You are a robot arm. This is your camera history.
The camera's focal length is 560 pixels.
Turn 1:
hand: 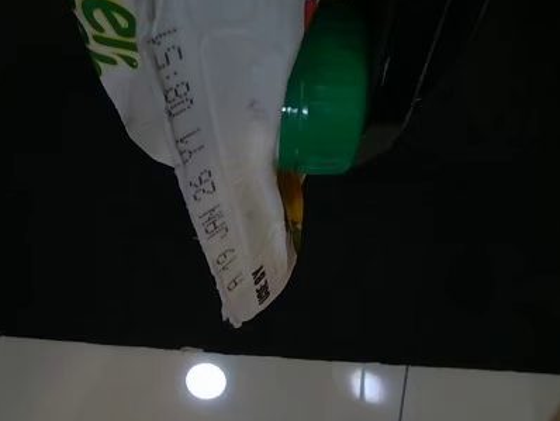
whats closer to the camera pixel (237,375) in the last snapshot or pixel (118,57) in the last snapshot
pixel (118,57) in the last snapshot
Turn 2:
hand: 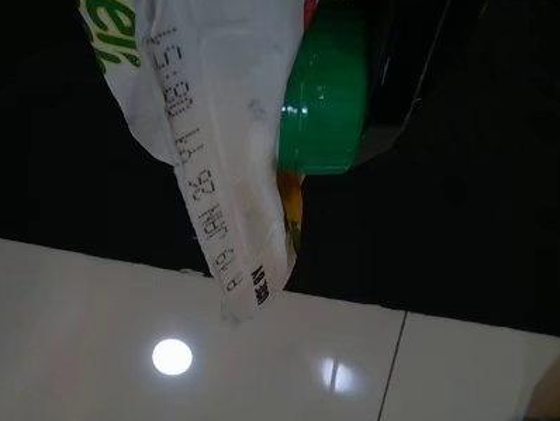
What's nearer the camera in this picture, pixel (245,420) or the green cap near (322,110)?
green cap near (322,110)
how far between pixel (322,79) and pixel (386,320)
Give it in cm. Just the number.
68
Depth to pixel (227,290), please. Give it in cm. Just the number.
9
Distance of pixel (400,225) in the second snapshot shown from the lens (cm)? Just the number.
73
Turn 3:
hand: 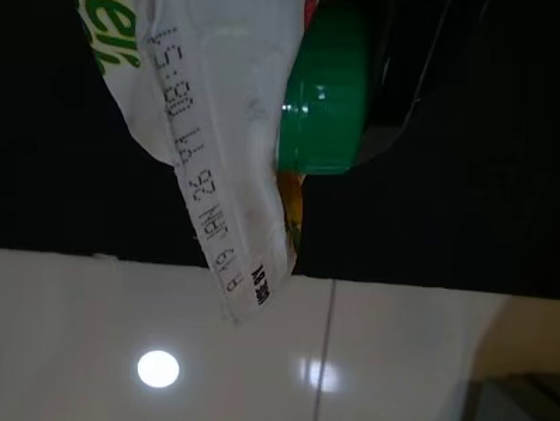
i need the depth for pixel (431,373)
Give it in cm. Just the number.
74
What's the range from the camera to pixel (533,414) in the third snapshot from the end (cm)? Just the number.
76
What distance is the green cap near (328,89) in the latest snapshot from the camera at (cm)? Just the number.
8
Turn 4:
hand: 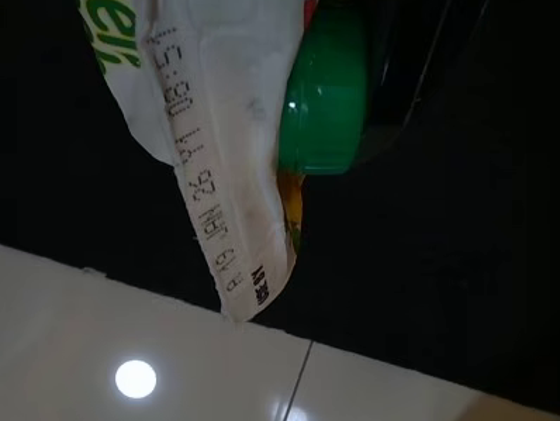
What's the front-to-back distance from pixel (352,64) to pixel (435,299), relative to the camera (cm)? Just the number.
65
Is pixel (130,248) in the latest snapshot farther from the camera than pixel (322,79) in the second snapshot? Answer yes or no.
Yes
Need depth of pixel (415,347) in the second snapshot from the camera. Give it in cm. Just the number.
74
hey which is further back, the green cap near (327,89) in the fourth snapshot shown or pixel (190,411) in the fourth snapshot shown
pixel (190,411) in the fourth snapshot shown
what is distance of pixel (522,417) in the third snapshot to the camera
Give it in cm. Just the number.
62
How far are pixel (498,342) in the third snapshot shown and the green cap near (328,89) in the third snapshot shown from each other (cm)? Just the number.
75
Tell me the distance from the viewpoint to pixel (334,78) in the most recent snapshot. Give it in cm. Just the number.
8
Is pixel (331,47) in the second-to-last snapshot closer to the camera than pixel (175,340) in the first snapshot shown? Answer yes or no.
Yes
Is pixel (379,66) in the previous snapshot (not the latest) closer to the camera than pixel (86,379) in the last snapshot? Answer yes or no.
Yes
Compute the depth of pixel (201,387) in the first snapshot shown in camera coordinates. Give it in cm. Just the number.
70
